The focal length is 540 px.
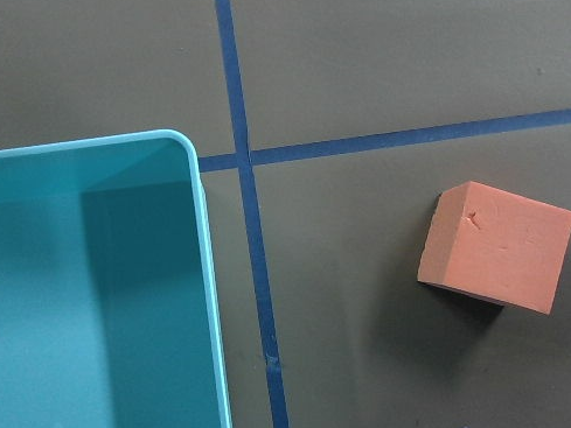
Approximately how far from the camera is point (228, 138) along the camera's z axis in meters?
0.36

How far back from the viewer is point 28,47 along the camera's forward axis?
36.4 cm

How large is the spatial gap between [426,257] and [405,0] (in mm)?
175

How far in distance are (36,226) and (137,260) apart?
6.9 centimetres

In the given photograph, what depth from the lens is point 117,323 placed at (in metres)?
0.35

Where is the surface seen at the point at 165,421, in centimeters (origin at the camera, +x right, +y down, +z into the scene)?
(-7.8, 13.5, 35.0)

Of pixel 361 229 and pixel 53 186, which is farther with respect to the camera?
pixel 361 229

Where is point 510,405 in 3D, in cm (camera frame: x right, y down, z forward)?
(15.0, 12.8, 35.8)

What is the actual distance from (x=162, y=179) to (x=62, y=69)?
0.336ft

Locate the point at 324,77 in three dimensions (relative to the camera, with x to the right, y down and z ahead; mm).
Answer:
(26, -92, 369)

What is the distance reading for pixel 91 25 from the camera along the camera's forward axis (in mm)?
366

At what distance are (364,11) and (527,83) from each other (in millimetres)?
121

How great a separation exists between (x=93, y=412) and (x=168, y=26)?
0.26 m

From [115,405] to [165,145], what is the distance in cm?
18.4

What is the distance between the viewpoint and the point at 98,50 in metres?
0.36

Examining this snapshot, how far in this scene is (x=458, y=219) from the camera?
1.020 feet

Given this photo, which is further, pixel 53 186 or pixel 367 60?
pixel 367 60

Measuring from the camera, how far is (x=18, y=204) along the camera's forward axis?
356mm

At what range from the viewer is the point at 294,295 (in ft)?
1.18

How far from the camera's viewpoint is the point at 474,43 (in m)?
0.37
